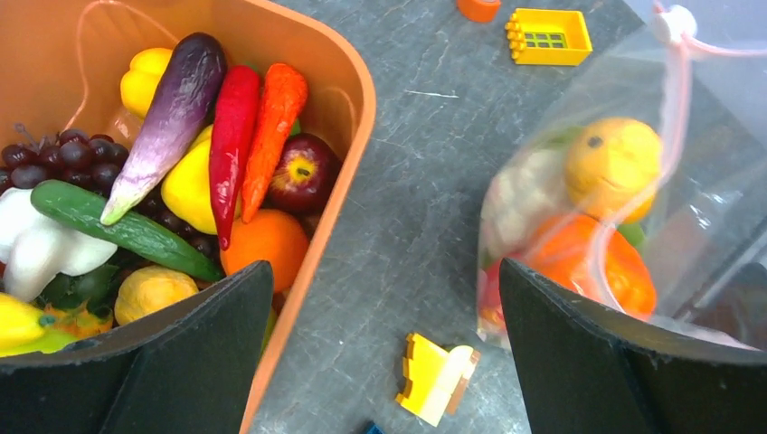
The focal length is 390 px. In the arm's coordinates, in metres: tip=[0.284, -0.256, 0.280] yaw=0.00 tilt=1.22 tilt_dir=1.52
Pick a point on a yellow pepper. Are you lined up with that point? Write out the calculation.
Yellow pepper: pixel (139, 81)
Going straight down, the gripper lands at: (350, 320)
Error right in the picture ~ -0.198 m
Error up in the picture ~ 0.198 m
Picture right, in the arm's axes = (cos(yaw), sin(yaw)) = (cos(0.00), sin(0.00)) = (1.000, 0.000)
Picture up, in the arm's axes = (-sin(yaw), cos(yaw)) = (0.000, 1.000)
Move = error right * picture right + error up * picture up = -0.198 * (1.000, 0.000) + 0.198 * (0.000, 1.000) = (-0.198, 0.198) m
Target = tip + move = (0.284, -0.256) + (-0.198, 0.198) = (0.086, -0.058) m
Distance to move = sqrt((-0.198)**2 + 0.198**2) = 0.280 m
Lined up (within 0.02 m)? 0.280 >= 0.02, so no
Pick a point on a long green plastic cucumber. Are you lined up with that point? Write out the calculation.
Long green plastic cucumber: pixel (65, 202)
Going straight down, the gripper lands at: (350, 320)
Error right in the picture ~ -0.217 m
Error up in the picture ~ 0.074 m
Picture right, in the arm's axes = (cos(yaw), sin(yaw)) = (cos(0.00), sin(0.00)) = (1.000, 0.000)
Picture up, in the arm's axes = (-sin(yaw), cos(yaw)) = (0.000, 1.000)
Move = error right * picture right + error up * picture up = -0.217 * (1.000, 0.000) + 0.074 * (0.000, 1.000) = (-0.217, 0.074) m
Target = tip + move = (0.284, -0.256) + (-0.217, 0.074) = (0.067, -0.182) m
Distance to move = sqrt((-0.217)**2 + 0.074**2) = 0.229 m
Lined up (within 0.02 m)? 0.229 >= 0.02, so no
